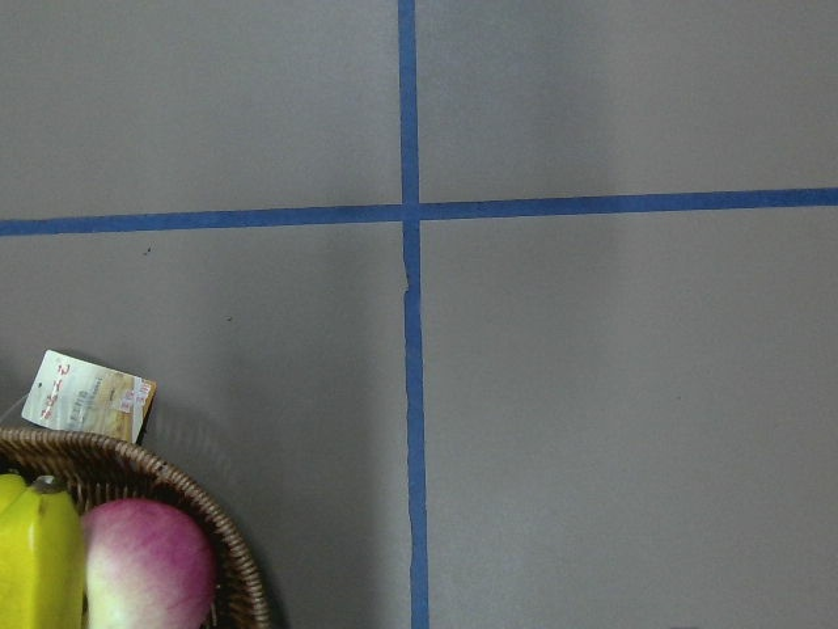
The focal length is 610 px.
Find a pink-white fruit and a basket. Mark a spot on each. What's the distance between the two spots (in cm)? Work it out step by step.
Pink-white fruit: at (149, 553), depth ~ 28.8 cm
Basket: at (102, 468), depth ~ 34.1 cm
Offset in the image plane ~ 5.7 cm
Depth offset = 34.1 - 28.8 = 5.3 cm
Straight-line distance = sqrt(offset in the image plane**2 + depth offset**2) = sqrt(5.7**2 + 5.3**2) = 7.8 cm
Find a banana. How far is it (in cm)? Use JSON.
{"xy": [42, 543], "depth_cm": 25.9}
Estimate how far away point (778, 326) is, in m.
0.34
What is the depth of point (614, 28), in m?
0.35
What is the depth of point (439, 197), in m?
0.36
